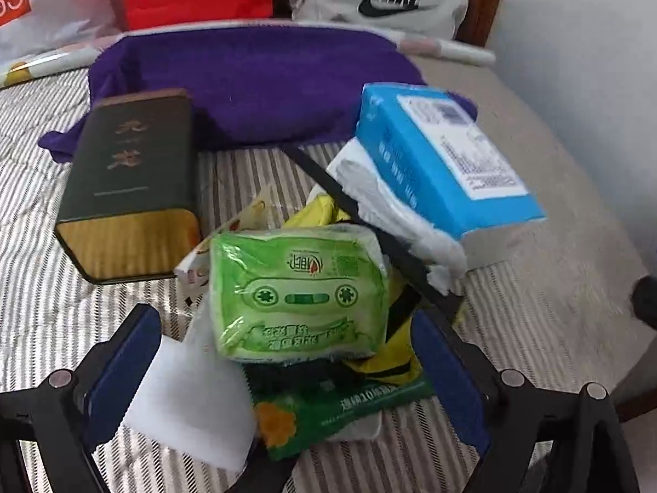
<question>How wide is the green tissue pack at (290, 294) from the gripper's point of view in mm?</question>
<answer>74</answer>
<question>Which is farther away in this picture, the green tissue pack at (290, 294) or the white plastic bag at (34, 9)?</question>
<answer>white plastic bag</answer>
